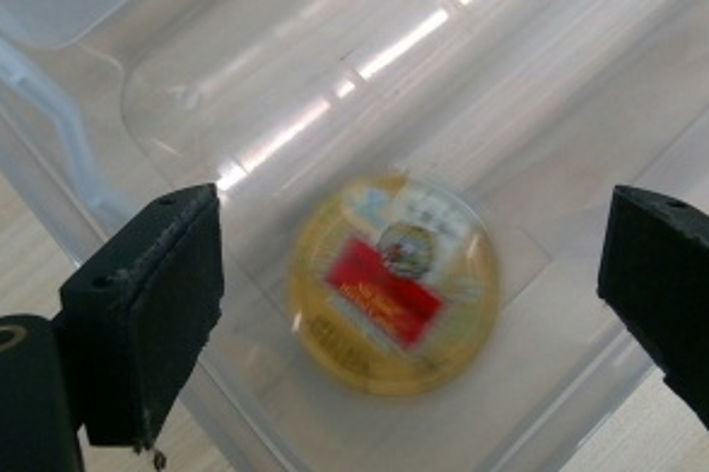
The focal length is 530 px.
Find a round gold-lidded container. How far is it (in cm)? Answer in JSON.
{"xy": [394, 282], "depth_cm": 17.7}
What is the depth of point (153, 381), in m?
0.07
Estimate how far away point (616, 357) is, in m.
0.20
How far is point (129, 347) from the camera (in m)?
0.07
